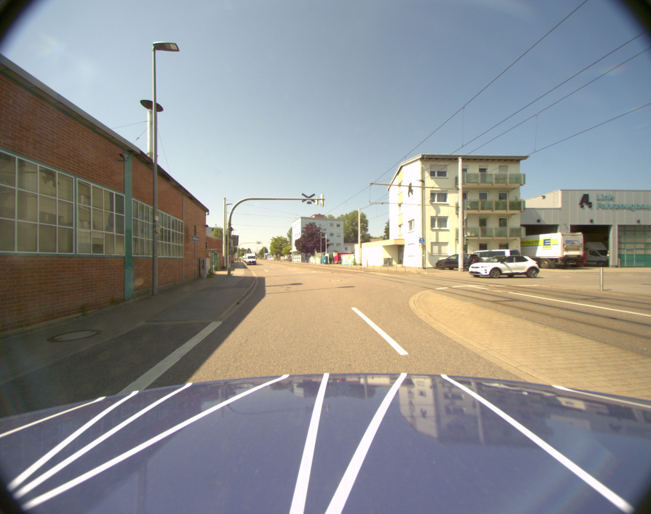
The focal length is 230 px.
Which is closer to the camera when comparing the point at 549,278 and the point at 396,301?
the point at 396,301

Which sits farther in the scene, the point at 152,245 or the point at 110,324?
the point at 152,245

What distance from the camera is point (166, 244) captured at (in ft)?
34.2

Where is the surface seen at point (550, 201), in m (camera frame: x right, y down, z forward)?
(25.55, -6.61, 26.11)

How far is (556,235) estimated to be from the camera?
2273 cm

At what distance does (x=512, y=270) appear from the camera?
48.0 ft

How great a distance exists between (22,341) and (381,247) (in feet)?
98.0

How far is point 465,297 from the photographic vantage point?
8.56m

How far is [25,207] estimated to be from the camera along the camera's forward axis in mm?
5031

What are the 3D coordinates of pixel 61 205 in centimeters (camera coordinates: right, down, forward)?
(-674, -137, 581)

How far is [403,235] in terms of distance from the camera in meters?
28.8

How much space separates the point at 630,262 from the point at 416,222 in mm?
24630

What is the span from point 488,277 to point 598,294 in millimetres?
5670

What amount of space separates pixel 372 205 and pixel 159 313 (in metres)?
15.3

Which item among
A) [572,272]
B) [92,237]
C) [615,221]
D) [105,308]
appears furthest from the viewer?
[615,221]

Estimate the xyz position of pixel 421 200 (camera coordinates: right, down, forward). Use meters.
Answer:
(9.97, -6.21, 24.11)

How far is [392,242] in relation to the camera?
1120 inches

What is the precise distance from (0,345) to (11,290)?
3.44ft

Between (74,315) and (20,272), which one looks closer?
(20,272)

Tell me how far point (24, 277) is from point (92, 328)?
165cm

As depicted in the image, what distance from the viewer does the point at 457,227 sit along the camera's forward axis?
79.5 ft

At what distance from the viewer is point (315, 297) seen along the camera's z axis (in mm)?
9276

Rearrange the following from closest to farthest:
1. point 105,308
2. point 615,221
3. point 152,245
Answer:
point 105,308
point 152,245
point 615,221
